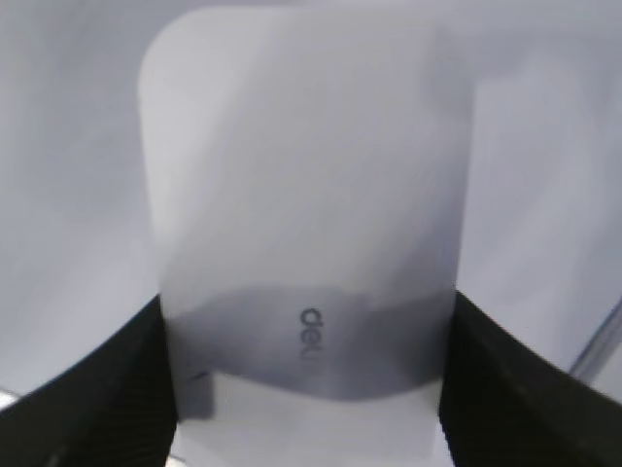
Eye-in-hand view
proximity winner point [578, 415] vs the eraser at [312, 174]: point [578, 415]
Distance (point [115, 24], the eraser at [312, 174]): 14.7 cm
point [224, 279] z distance from camera: 9.4 cm
depth order point [128, 23] vs point [535, 389] - farther: point [128, 23]
sensor-to-point [315, 286] distance: 9.4 cm
point [528, 54] depth value: 24.9 cm
